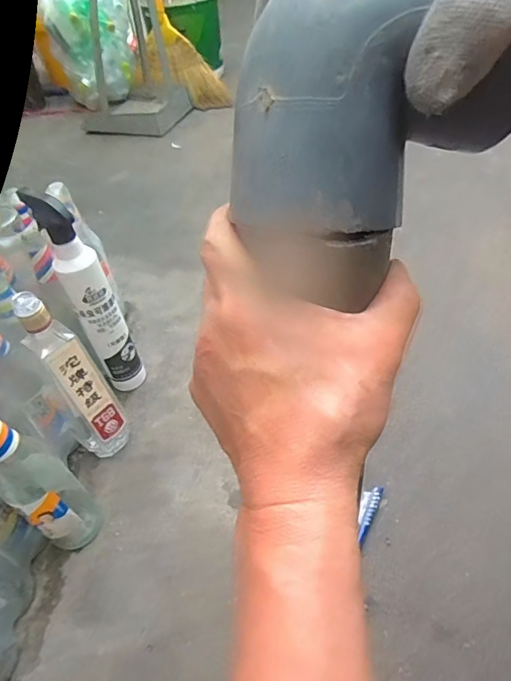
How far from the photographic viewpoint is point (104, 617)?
1.770 ft

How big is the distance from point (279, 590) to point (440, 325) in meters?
0.709

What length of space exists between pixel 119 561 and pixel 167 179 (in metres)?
1.065

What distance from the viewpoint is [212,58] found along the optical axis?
75.45 inches

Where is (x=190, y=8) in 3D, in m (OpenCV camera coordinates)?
(-0.229, -1.179, 1.645)

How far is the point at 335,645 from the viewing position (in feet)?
0.513

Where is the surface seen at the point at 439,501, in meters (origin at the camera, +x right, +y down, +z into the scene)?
(0.238, 0.208, 0.598)

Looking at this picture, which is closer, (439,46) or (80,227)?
(439,46)

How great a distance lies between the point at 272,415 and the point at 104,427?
0.505m

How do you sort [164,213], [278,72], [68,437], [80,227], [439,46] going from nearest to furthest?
[439,46], [278,72], [68,437], [80,227], [164,213]

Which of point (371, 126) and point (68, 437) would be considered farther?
point (68, 437)

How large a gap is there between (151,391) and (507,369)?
1.883ft

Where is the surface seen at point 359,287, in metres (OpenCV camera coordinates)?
(0.046, -0.024, 0.205)

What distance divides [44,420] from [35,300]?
0.196m

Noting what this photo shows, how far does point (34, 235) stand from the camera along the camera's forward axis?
61.6cm

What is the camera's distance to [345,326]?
0.653 feet

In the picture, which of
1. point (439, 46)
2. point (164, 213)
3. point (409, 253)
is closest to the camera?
point (439, 46)

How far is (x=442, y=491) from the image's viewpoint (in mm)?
607

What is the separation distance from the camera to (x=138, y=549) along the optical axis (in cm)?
58.7

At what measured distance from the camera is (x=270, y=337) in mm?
190

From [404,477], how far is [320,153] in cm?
54.3

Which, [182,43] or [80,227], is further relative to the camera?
[182,43]

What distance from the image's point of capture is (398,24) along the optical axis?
0.522 feet
